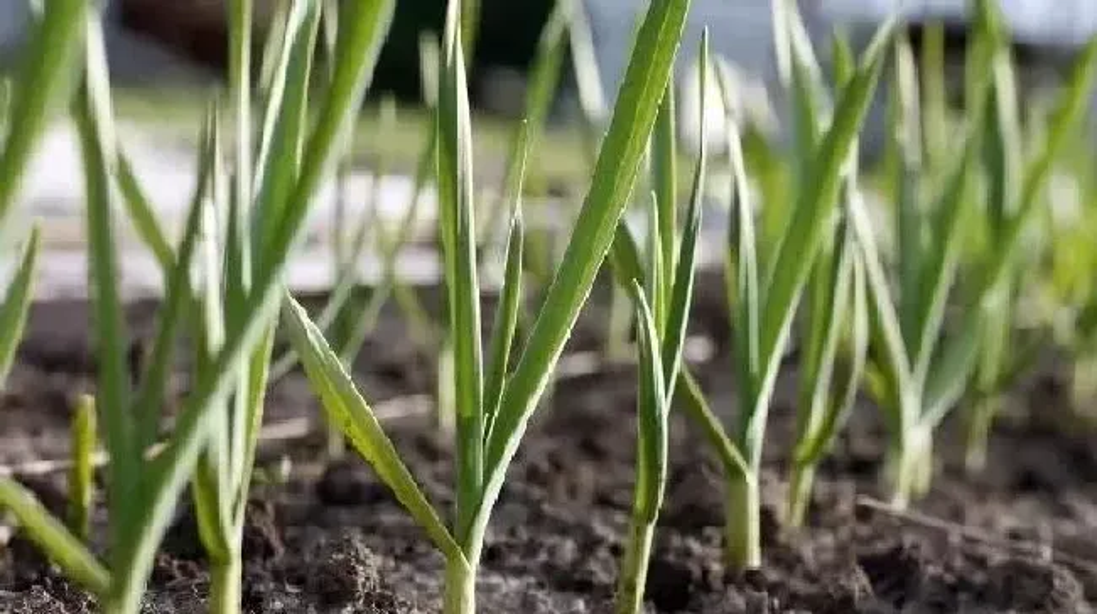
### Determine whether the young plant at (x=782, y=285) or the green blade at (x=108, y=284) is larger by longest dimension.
The young plant is bigger.

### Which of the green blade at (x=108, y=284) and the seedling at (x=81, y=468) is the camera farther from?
Looks like the seedling.

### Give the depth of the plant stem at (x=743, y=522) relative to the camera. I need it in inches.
The camera is 30.3 inches from the plant stem at (x=743, y=522).

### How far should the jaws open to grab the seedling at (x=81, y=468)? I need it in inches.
0.3 inches wide.

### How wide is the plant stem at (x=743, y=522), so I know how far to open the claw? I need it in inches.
Approximately 0.5 inches.

